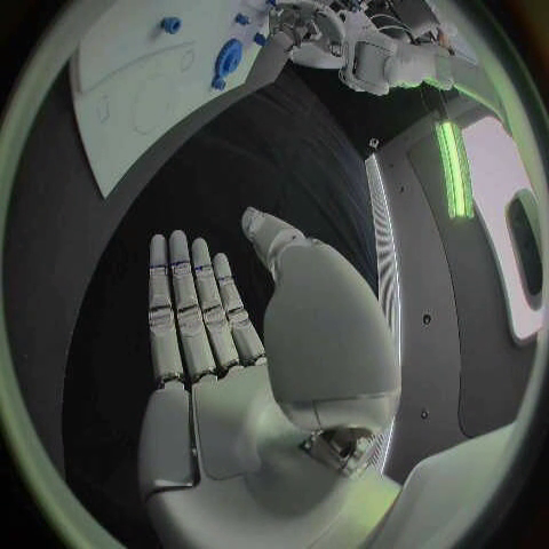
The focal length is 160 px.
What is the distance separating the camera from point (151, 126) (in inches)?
4.96

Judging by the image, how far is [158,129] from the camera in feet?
0.47
